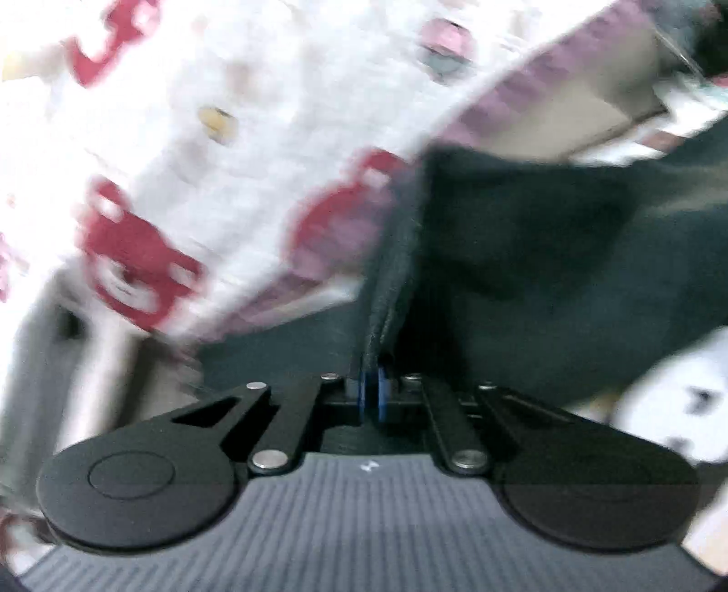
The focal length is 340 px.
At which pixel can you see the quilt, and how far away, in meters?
[255, 150], 0.375 meters

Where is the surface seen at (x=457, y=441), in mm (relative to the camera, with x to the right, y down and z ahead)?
(19, 33, 68)

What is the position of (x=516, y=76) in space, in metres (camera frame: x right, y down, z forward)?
(0.172, -0.246, 0.315)

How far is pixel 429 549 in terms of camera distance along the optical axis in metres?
0.04

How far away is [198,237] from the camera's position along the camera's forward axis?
433 millimetres

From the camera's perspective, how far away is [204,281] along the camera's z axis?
469 millimetres

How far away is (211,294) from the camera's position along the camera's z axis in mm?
477

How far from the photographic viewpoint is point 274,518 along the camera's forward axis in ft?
0.15

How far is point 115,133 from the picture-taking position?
342 millimetres

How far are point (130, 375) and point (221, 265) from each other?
0.20 metres

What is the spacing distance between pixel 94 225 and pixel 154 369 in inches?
9.86

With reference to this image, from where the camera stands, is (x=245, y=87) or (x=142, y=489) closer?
(x=142, y=489)

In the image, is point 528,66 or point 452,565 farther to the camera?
point 528,66

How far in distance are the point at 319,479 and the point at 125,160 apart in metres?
0.49

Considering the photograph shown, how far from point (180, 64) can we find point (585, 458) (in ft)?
1.59

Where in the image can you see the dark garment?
(523, 255)

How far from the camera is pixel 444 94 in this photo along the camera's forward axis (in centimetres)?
33.9

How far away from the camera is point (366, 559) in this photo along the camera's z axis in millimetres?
39

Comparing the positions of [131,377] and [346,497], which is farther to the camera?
[131,377]
